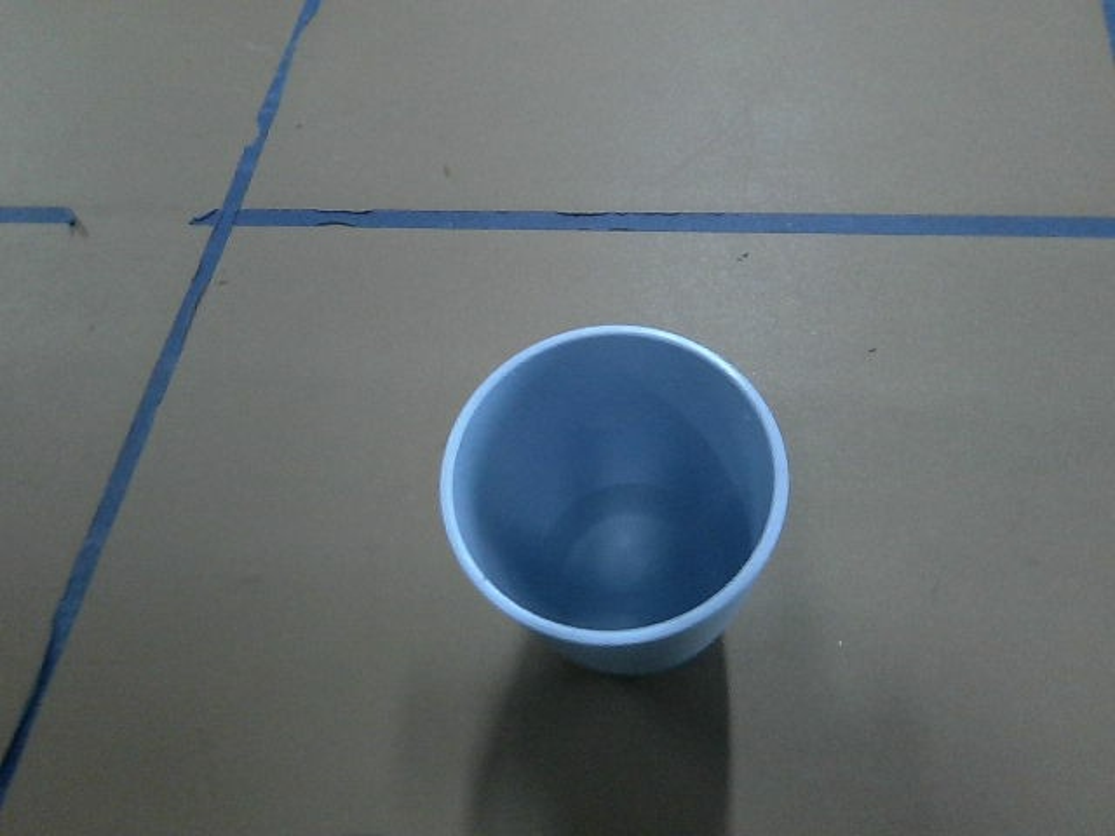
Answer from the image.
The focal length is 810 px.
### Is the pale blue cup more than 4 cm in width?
yes

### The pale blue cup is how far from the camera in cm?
26.2 cm.

